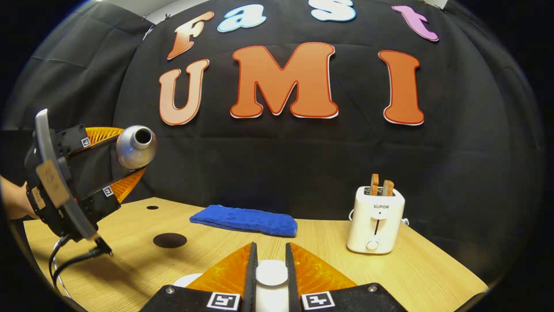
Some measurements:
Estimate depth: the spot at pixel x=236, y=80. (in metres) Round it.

Somewhere near 0.64 metres.

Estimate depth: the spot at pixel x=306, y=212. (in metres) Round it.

Somewhere near 0.63 metres.

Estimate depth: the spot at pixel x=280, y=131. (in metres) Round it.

Somewhere near 0.62 metres.

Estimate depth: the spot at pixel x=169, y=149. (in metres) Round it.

Somewhere near 0.74 metres.

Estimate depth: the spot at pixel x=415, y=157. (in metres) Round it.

Somewhere near 0.48 metres.

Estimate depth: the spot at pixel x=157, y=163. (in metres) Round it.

Somewhere near 0.76 metres.

